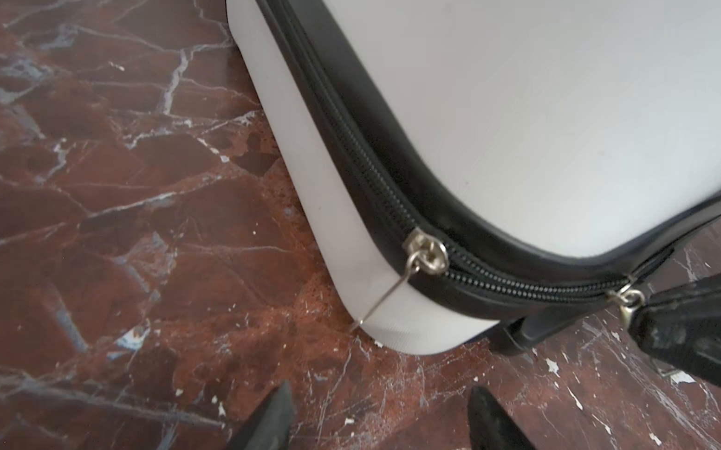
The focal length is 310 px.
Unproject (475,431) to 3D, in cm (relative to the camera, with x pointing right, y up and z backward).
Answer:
(3.2, -5.4, -8.5)

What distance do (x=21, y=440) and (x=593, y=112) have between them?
0.211 meters

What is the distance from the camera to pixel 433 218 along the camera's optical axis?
0.090 m

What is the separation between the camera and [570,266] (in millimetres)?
86

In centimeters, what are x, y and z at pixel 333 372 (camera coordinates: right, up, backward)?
(-1.4, -7.5, -17.0)

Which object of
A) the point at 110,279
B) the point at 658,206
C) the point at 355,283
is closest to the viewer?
the point at 658,206

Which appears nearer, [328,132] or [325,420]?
[328,132]

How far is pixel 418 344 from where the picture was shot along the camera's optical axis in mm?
146

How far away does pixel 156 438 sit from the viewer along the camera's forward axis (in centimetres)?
13.8

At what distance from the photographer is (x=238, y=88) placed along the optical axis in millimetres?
277

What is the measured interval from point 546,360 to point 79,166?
0.321m

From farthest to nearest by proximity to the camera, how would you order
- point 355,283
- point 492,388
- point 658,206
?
point 492,388 > point 355,283 > point 658,206

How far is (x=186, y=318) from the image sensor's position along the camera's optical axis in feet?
0.546

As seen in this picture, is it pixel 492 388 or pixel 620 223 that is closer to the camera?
pixel 620 223

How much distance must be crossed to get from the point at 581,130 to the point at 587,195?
0.63 inches

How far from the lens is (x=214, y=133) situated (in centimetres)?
24.1

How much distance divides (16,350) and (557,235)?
212mm

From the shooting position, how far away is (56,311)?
0.154m

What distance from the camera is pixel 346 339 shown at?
0.597ft

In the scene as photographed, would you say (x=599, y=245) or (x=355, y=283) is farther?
(x=355, y=283)

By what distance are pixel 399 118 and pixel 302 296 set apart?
0.127 m

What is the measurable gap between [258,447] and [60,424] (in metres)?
0.117

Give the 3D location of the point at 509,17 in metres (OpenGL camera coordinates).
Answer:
(0.030, 0.039, -0.061)
